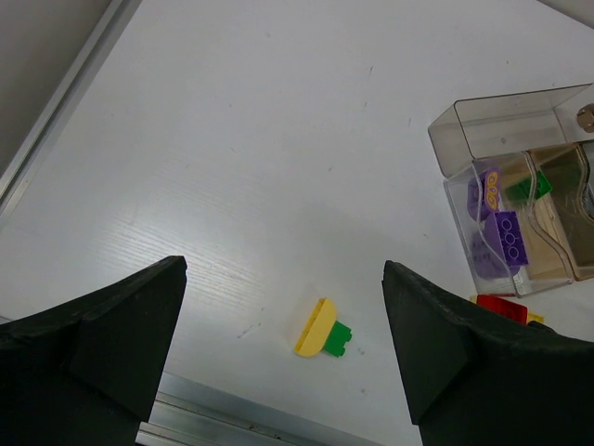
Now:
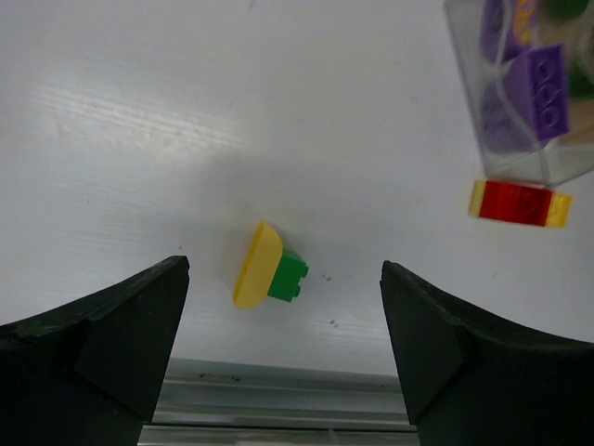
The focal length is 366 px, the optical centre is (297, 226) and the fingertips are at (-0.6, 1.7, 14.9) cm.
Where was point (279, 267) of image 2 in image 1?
[332, 330]
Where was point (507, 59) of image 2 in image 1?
[484, 217]
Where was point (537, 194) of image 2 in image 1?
[515, 307]
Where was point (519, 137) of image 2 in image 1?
[496, 264]
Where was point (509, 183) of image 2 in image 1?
[493, 296]
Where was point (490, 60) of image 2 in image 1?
[474, 218]
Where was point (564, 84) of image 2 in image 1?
[520, 234]
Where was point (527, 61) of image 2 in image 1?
[496, 218]
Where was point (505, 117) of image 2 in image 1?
[486, 251]
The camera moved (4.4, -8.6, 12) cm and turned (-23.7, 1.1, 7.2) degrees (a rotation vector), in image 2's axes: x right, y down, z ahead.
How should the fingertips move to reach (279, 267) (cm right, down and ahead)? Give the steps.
In image 1: (332, 330)
Lens distortion: small
Corrected for the turn = (332, 330) rotated by (23.7, -1.1, -7.2) degrees = (327, 171)
Parallax in y = 171 - 267 = -96 px
Pixels from centre = 171 - 226 = -55 px
Depth = (focal length × move down - pixels from centre × move ahead) / parallax = (366 × (-8.6) - (-55) × 12) / (-96) = (-3147.6 - (-660)) / (-96) = -2487.6 / (-96) = 25.9 cm
Right of the camera = (x - centre x) × depth / focal length = (279 - 297) × 25.9 / 366 = -1.3 cm
Down from the camera = (y - centre y) × depth / focal length = (267 - 226) × 25.9 / 366 = 2.9 cm
From the fingertips = (right, down, depth) - fingertips = (-1.3, 2.9, 25.9) - (-0.6, 1.7, 14.9) = (-0.7, 1.2, 11.0) cm
Is that point where the fingertips would close? no
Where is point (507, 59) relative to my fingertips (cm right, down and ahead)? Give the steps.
In image 1: (484, 217)
Lens distortion: small, but the parallax is too slight for a reliable depth
Depth by eye ≈ 26.3 cm
Right of the camera ≈ 15.3 cm
Down from the camera ≈ -12.2 cm
From the fingertips = (right, down, depth) - fingertips = (15.3, -12.2, 26.3) - (-0.6, 1.7, 14.9) = (15.9, -13.9, 11.4) cm
Is that point where the fingertips would close? no
